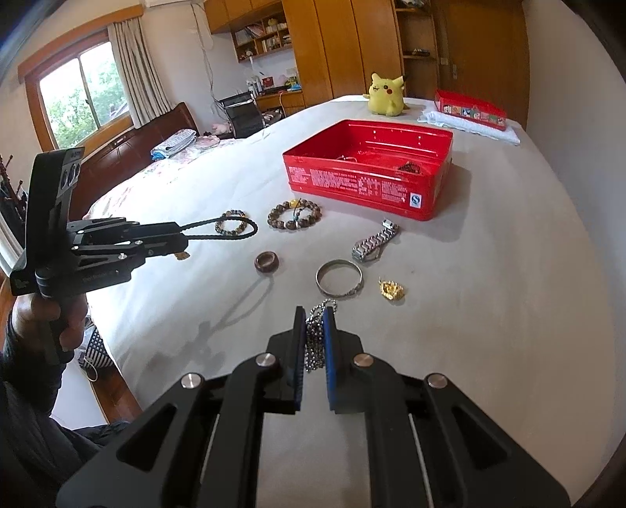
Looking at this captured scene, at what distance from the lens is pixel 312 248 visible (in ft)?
0.97

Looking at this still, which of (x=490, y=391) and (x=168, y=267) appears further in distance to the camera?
(x=168, y=267)

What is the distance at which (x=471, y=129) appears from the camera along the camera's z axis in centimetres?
54.5

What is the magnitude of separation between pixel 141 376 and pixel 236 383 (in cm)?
24.3

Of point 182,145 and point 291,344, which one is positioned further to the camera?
point 182,145

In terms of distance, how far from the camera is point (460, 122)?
555 mm

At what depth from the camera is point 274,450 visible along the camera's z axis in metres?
0.14

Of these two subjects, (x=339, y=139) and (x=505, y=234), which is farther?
(x=339, y=139)

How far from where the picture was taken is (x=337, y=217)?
332 mm

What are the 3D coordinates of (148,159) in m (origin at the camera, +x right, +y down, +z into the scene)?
(-1.778, -1.042, 1.970)

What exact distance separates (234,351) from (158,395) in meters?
0.11

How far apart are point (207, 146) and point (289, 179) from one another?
2.14 m

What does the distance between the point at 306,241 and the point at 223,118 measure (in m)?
3.23

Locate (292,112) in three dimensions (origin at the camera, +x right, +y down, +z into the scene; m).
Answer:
(-0.252, -1.660, 2.408)

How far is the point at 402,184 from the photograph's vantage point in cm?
27.8

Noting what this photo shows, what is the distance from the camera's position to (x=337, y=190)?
35.1cm

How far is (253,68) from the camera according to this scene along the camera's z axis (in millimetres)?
2581
